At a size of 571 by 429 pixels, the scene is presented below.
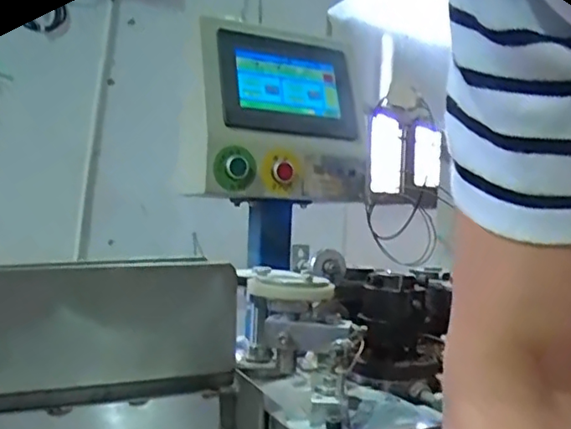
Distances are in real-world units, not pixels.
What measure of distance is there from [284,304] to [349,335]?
0.07 meters

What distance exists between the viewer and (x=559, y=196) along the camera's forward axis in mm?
241

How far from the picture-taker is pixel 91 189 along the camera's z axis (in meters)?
1.77

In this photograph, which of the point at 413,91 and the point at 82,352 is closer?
the point at 82,352

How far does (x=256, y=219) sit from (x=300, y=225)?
0.221 feet

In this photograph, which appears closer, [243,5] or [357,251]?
[357,251]

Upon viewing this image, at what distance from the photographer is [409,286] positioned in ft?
1.97

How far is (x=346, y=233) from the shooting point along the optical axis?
90.6 centimetres

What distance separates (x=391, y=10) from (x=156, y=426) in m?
1.10

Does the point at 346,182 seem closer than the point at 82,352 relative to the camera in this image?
No

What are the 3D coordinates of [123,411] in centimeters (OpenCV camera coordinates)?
(-13.9, 16.9, 51.8)

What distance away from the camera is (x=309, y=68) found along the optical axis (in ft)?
2.82

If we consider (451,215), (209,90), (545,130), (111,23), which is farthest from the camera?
(111,23)

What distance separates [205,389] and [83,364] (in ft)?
0.36

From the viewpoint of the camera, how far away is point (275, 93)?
0.83m

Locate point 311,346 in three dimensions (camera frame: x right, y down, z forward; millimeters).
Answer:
(23, 118, 543)

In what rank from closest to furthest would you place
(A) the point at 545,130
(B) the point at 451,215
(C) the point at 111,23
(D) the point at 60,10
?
(A) the point at 545,130
(B) the point at 451,215
(D) the point at 60,10
(C) the point at 111,23

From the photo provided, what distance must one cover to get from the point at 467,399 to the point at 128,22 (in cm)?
210.1

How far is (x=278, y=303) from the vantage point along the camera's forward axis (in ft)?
1.80

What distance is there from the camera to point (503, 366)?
0.26m

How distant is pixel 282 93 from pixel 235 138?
0.11 meters

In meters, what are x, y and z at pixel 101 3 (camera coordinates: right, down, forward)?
(-0.589, -0.675, 1.940)

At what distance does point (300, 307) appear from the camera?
22.04 inches
